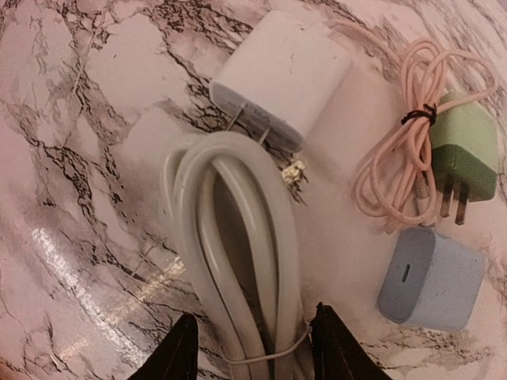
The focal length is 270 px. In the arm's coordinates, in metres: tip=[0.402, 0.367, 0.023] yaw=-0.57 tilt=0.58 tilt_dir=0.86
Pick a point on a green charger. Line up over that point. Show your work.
Green charger: pixel (463, 136)
Going straight down, the gripper lands at: (250, 326)
Error right in the picture ≈ 0.097 m
Error up in the picture ≈ 0.074 m
Picture right, in the arm's axes = (cos(yaw), sin(yaw)) = (cos(-0.57), sin(-0.57)) = (0.842, -0.540)
Picture up, in the arm's axes = (-sin(yaw), cos(yaw)) = (0.540, 0.842)
Move = error right × picture right + error up × picture up = 0.097 × (0.842, -0.540) + 0.074 × (0.540, 0.842) = (0.122, 0.010) m
Target = tip + move = (0.402, 0.367) + (0.122, 0.010) = (0.524, 0.377) m
Distance to move = √(0.122² + 0.010²) = 0.122 m
Lined up to begin with (within 0.02 m)? 0.122 ≥ 0.02, so no
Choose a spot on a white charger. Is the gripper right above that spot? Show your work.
White charger: pixel (283, 73)
Going straight down, the gripper lands at: (250, 326)
Error right in the picture ≈ 0.011 m
Error up in the picture ≈ 0.092 m
Picture right, in the arm's axes = (cos(yaw), sin(yaw)) = (cos(-0.57), sin(-0.57)) = (0.842, -0.540)
Picture up, in the arm's axes = (-sin(yaw), cos(yaw)) = (0.540, 0.842)
Move = error right × picture right + error up × picture up = 0.011 × (0.842, -0.540) + 0.092 × (0.540, 0.842) = (0.059, 0.072) m
Target = tip + move = (0.402, 0.367) + (0.059, 0.072) = (0.461, 0.439) m
Distance to move = √(0.059² + 0.072²) = 0.093 m
Lined up (within 0.02 m)? 0.093 ≥ 0.02, so no
